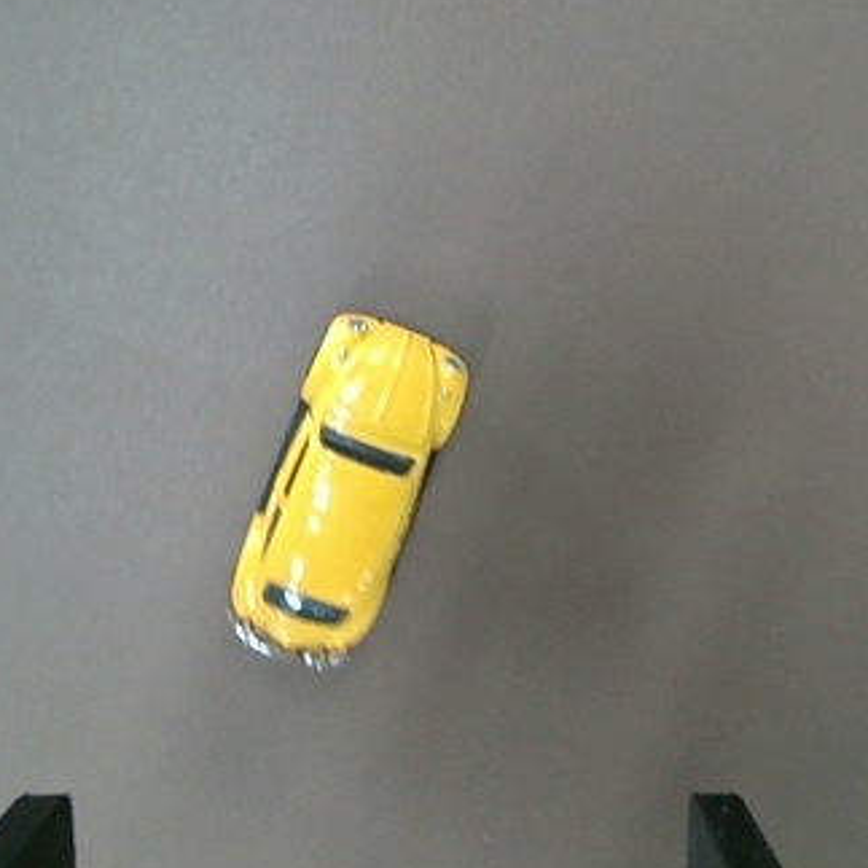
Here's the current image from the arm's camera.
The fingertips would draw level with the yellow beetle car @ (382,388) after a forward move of 153mm.
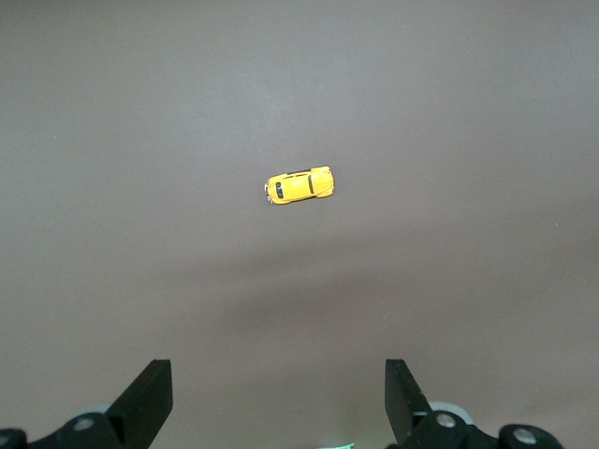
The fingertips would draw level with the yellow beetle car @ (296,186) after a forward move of 409mm.
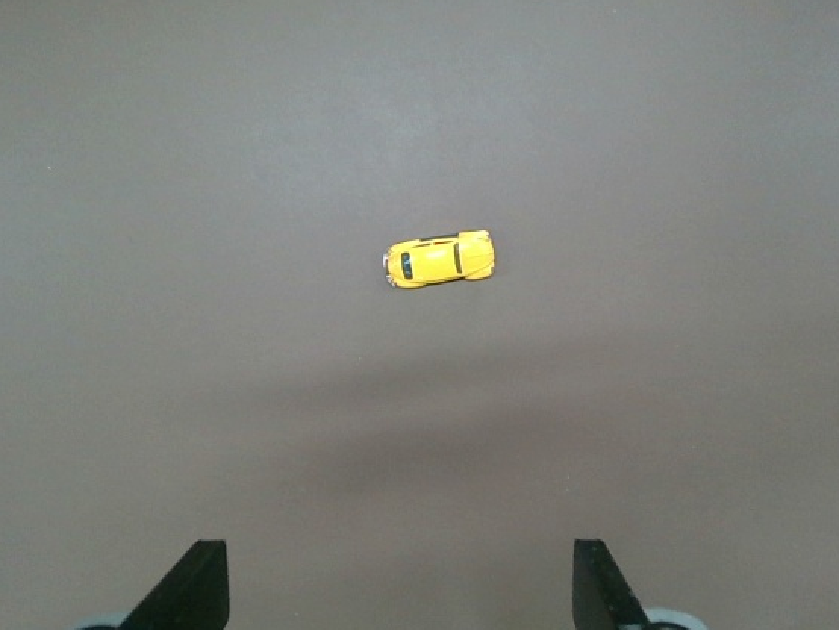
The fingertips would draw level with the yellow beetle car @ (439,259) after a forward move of 413mm.
